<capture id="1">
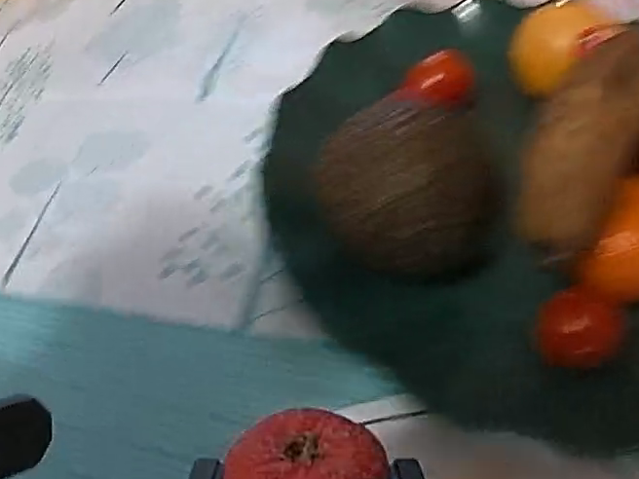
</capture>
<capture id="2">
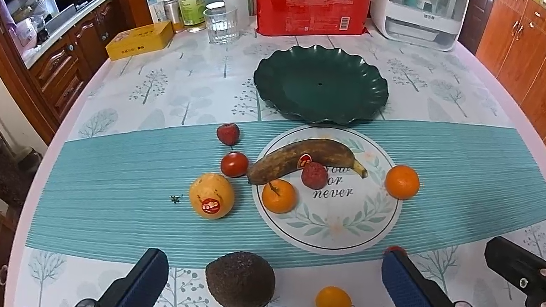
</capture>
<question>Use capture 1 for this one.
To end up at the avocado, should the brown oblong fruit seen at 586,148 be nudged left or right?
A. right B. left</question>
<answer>B</answer>
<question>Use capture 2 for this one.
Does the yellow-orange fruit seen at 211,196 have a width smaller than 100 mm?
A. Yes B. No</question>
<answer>A</answer>
